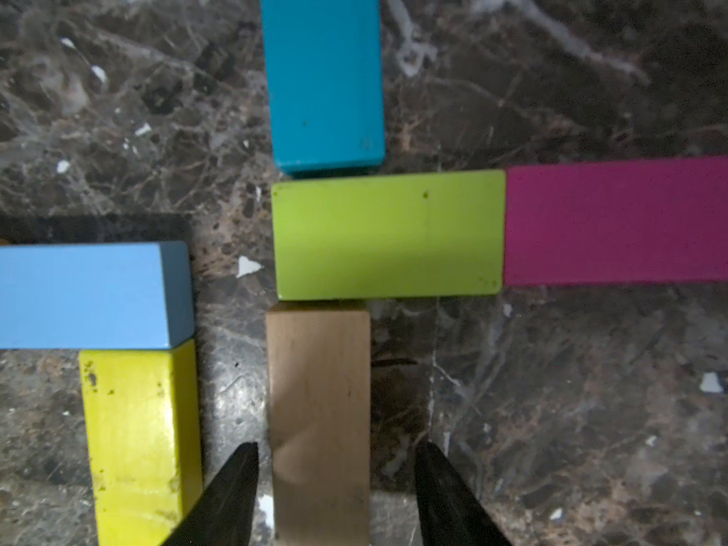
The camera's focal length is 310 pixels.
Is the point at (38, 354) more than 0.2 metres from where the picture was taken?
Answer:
no
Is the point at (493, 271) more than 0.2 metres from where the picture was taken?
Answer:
no
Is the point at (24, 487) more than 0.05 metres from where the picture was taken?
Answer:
yes
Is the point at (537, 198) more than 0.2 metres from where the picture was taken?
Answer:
no
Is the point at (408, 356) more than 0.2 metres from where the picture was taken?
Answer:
no
